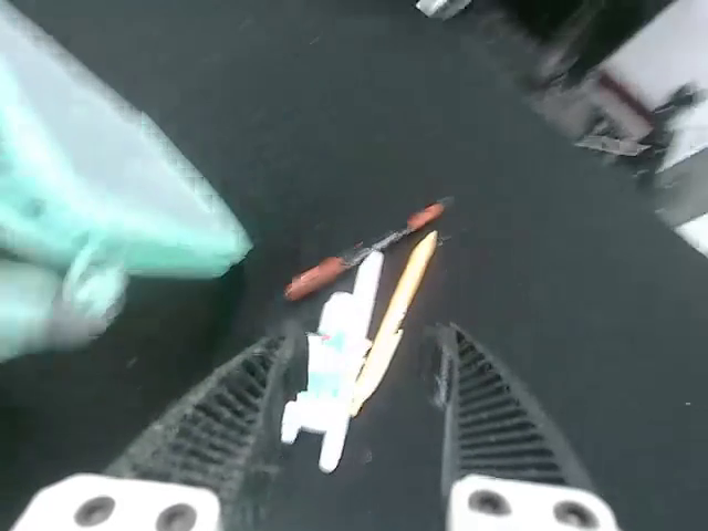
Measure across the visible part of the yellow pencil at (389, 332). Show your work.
Physical size ≈ 14.6 cm
Endpoints: (356, 414), (431, 232)
Size in pixels = √((431 − 356)² + (414 − 232)²) = 197 px
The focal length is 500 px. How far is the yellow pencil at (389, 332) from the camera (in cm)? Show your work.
Distance from the camera = focal length × physical size / size in pixels = 500 × 14.6 / 197 = 37.1 cm
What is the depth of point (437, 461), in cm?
33.0
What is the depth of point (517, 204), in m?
0.414
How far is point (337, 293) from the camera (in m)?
0.346
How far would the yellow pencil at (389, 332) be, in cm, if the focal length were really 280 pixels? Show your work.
Distance from the camera = focal length × physical size / size in pixels = 280 × 14.6 / 197 = 20.8 cm
